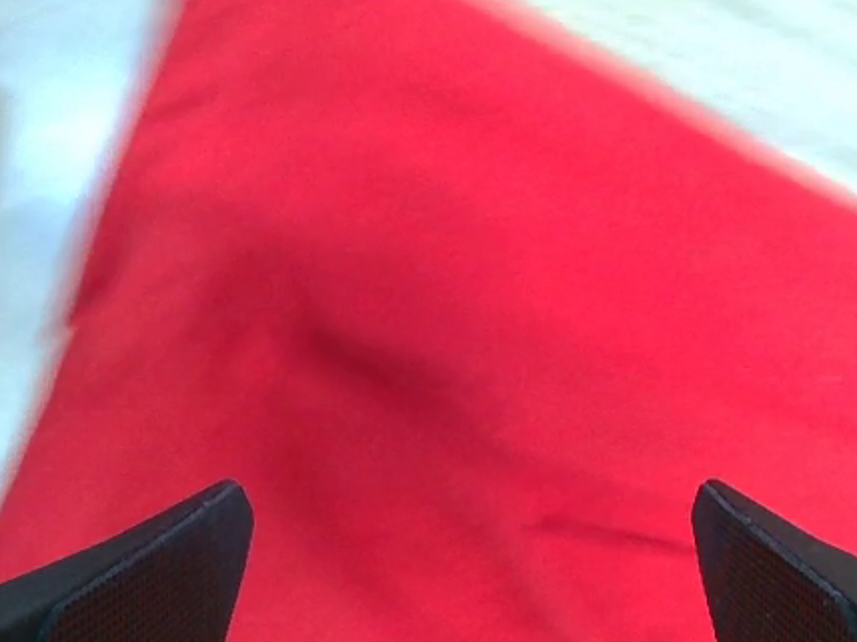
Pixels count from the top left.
[request] To grab the red cloth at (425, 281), do I steer left or right?
[reply] left
[request] How far forward, along the gripper's axis, is the red cloth from the tips of the jaws in centimeters? Roughly is fine. Just the number.
[reply] 8
